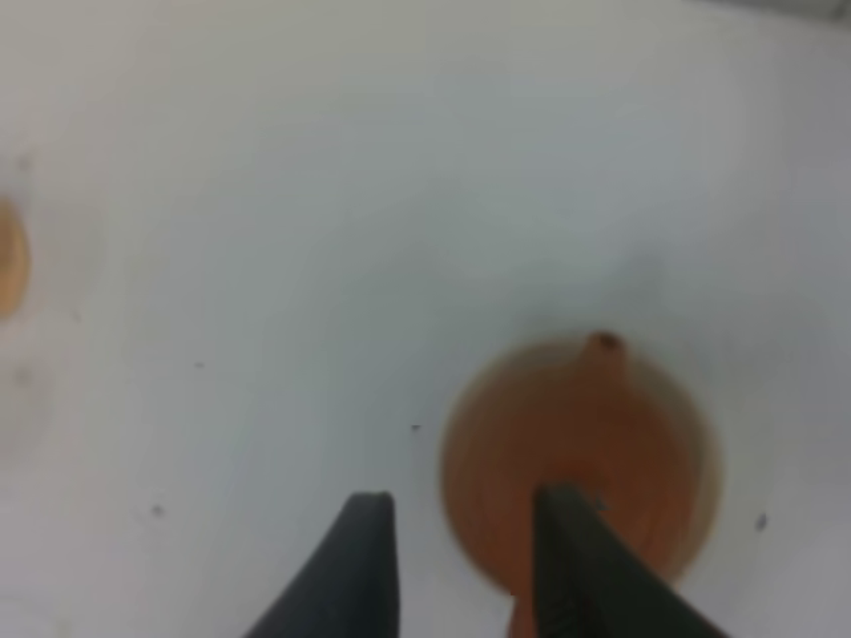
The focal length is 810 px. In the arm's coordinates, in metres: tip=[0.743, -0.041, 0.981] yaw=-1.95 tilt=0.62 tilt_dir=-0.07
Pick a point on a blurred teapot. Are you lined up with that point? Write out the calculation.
Blurred teapot: pixel (587, 445)
Spot straight below the gripper: (524, 491)
Error right in the picture ≈ 0.024 m
Error up in the picture ≈ 0.016 m
Picture right, in the arm's axes = (cos(yaw), sin(yaw)) = (cos(-1.95), sin(-1.95)) = (-0.370, -0.929)
Picture up, in the arm's axes = (-sin(yaw), cos(yaw)) = (0.929, -0.370)
Move = error right · picture right + error up · picture up = 0.024 · (-0.370, -0.929) + 0.016 · (0.929, -0.370) = (0.006, -0.028) m
Target = tip + move = (0.743, -0.041) + (0.006, -0.028) = (0.749, -0.069) m
Length of the move = √(0.006² + (-0.028)²) = 0.029 m
Lined up (within 0.02 m)? 0.029 ≥ 0.02, so no
